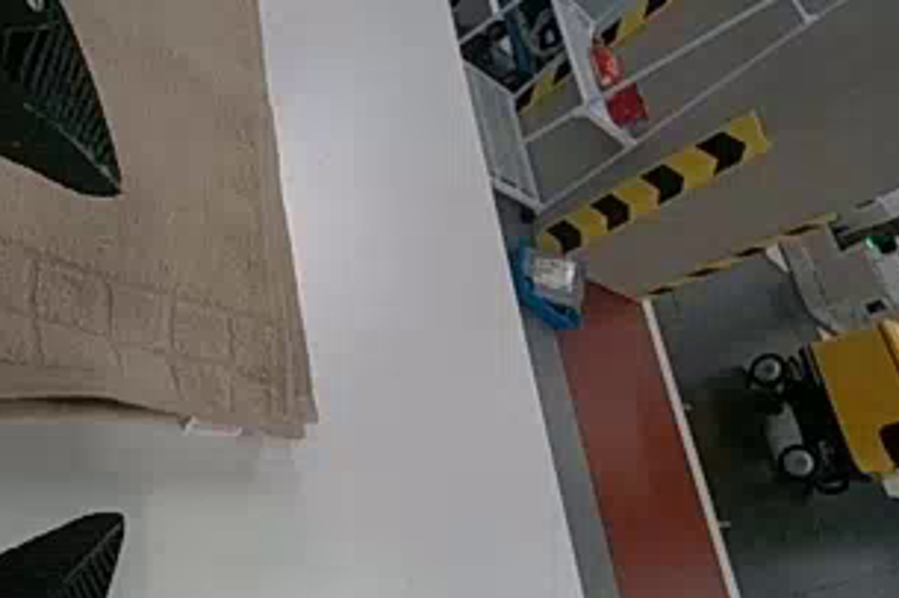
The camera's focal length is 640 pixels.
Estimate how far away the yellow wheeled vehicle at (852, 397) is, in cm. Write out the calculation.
Physical size ≈ 70.9 cm
Edges: (836, 338), (874, 474)
Size in pixels = √((874 − 836)² + (474 − 338)²) = 141 px
Distance from the camera = focal length × physical size / size in pixels = 640 × 70.9 / 141 = 321.8 cm
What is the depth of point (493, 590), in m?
0.373
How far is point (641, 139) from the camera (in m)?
2.057
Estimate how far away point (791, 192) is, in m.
2.174
